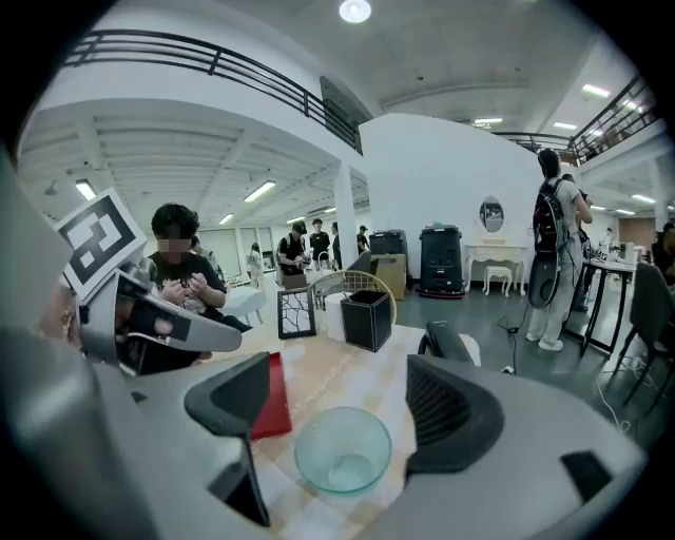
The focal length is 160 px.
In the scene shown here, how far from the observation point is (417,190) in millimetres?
2448

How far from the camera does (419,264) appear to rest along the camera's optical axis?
261.2 cm

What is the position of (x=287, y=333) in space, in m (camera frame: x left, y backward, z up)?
(0.145, -0.427, -0.168)

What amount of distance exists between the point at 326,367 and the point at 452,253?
2299 mm

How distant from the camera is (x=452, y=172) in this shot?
2.071 meters

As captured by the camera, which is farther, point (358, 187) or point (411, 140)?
point (358, 187)

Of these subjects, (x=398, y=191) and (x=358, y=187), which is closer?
(x=398, y=191)

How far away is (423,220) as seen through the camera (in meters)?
2.481

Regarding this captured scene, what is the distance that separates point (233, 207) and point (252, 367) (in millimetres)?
4764

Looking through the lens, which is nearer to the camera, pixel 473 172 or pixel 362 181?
pixel 473 172

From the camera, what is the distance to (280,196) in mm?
3618

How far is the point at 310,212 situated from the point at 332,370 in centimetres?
506.8

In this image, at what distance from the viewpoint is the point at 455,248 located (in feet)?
6.134

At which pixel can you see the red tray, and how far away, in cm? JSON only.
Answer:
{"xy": [276, 403], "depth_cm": 21.3}

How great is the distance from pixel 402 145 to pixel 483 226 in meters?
2.049

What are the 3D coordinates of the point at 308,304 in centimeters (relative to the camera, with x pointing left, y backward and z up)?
(9.0, -47.1, -8.9)

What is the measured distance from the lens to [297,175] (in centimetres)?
294.2

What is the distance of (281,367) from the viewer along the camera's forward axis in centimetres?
29.9

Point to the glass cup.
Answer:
(343, 451)
